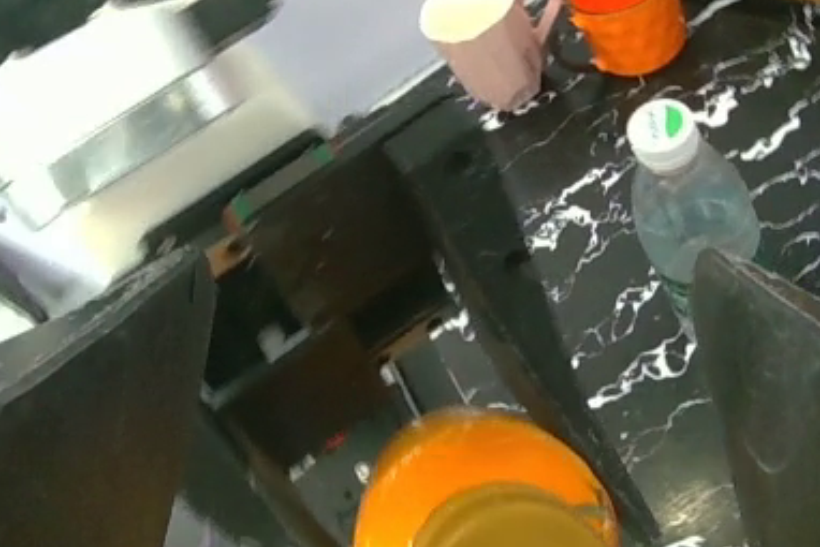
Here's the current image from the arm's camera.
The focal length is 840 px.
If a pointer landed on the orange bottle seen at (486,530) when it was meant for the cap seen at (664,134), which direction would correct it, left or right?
right
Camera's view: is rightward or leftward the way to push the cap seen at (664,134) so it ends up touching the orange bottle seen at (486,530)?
leftward
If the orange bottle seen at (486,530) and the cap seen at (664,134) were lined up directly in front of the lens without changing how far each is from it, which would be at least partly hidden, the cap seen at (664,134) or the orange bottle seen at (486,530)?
the cap
